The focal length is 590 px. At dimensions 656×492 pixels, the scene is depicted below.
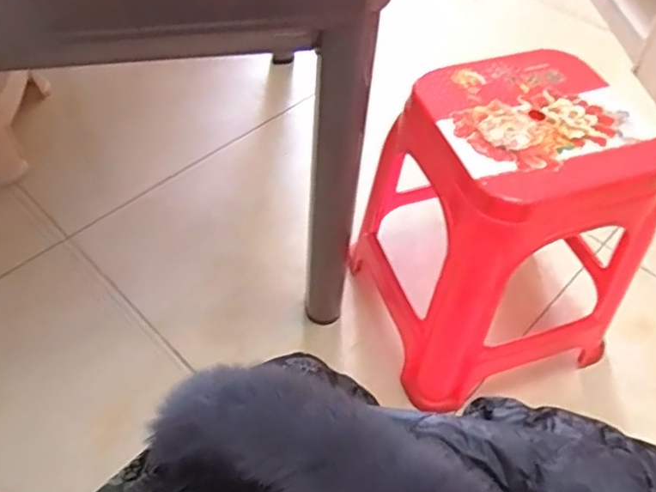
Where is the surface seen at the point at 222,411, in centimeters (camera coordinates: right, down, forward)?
(-7.3, 11.5, 41.2)

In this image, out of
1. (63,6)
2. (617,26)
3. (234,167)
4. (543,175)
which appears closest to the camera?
(63,6)

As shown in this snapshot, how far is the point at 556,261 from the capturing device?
3.936 feet

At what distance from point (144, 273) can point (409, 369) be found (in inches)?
22.53

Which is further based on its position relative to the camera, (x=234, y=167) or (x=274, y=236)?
(x=234, y=167)

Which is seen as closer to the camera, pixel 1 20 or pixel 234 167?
pixel 1 20

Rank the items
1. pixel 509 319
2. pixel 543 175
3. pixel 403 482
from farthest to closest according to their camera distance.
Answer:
pixel 509 319, pixel 543 175, pixel 403 482

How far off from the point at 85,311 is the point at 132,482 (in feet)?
2.34

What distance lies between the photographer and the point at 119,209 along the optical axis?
4.267 ft

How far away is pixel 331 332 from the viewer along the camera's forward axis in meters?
1.11

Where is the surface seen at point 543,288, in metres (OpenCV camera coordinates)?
(0.430, 0.083, 1.169)

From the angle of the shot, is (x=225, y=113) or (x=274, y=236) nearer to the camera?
(x=274, y=236)

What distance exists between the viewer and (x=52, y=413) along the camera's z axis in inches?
40.20

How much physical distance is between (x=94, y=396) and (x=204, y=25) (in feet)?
2.35

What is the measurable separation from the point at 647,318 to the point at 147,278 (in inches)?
38.21

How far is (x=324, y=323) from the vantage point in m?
1.11

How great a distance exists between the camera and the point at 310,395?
40.3cm

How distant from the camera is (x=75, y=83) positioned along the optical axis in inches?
60.48

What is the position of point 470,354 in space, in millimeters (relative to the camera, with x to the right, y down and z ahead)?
(223, 168, 918)

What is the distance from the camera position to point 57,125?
1.46 metres

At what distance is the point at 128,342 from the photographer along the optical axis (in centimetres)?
109.6

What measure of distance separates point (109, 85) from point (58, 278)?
0.61 meters

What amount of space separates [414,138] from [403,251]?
0.43 meters
